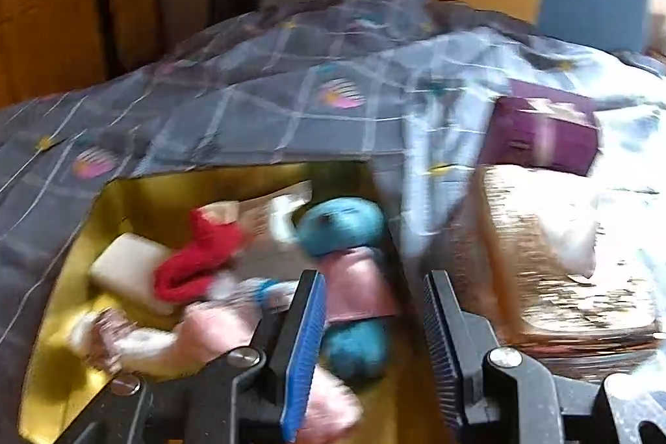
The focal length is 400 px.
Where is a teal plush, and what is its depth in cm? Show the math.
Pixel: (340, 224)
Endpoints: (297, 234), (383, 215)
Apparent size = sqrt((383 - 297)^2 + (234 - 215)^2) = 88 px
True size ≈ 7.2 cm
Depth = focal length * true size / apparent size = 400 * 7.2 / 88 = 32.7 cm
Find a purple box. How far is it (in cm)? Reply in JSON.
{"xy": [538, 127], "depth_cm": 31.4}
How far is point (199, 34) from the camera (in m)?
0.835
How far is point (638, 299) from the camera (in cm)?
20.0
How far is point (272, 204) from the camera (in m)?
0.340
